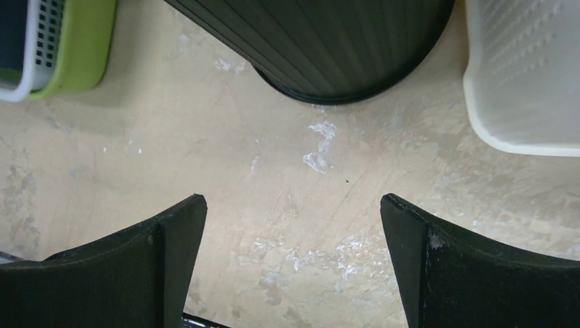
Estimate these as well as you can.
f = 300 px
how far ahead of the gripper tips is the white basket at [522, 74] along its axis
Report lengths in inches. In the gripper's forward direction, the gap from the tips to the white basket at [522, 74] measures 3.3in.
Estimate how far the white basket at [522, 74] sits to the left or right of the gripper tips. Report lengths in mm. Measured left/right from the fingertips, the white basket at [522, 74] sits 148mm to the right.
